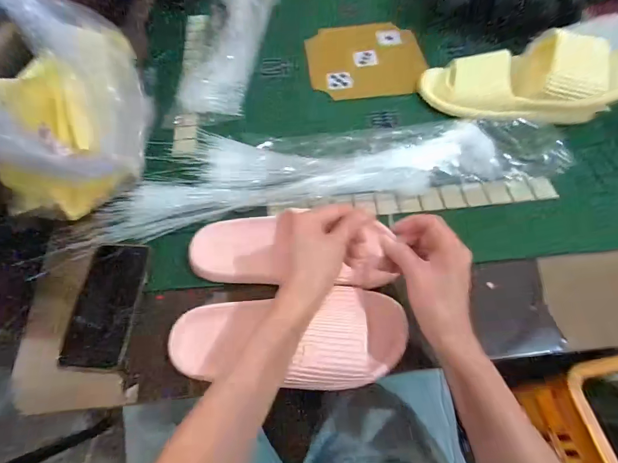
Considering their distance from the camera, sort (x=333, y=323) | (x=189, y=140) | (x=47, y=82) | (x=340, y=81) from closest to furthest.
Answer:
(x=333, y=323) → (x=47, y=82) → (x=189, y=140) → (x=340, y=81)

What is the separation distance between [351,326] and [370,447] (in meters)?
0.20

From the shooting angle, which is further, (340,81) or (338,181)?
(340,81)

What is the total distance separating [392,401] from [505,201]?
0.31 meters

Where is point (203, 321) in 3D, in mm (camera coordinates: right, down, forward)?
(-120, 101, 382)

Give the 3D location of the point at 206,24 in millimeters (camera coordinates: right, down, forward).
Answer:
(-212, -424, 696)

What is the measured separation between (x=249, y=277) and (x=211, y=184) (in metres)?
0.17

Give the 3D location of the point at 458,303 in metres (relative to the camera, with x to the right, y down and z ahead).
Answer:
(0.135, 0.065, 0.328)

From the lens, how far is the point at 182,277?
17.24 inches

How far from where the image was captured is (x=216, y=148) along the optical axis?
1.817ft

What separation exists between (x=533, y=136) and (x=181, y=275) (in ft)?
1.76

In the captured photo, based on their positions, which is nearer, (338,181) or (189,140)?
(338,181)

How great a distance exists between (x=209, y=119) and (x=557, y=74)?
1.714 feet

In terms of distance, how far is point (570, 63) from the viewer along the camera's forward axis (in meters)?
0.51

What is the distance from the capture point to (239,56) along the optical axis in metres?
0.66

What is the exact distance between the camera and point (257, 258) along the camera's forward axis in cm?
44.1

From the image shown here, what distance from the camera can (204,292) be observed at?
0.44 meters

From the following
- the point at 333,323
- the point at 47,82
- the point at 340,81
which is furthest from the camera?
the point at 340,81

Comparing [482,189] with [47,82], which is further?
[482,189]

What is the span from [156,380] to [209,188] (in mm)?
269

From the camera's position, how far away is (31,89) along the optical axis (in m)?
0.38

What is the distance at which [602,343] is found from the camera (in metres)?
0.62

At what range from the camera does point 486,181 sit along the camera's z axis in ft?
1.65
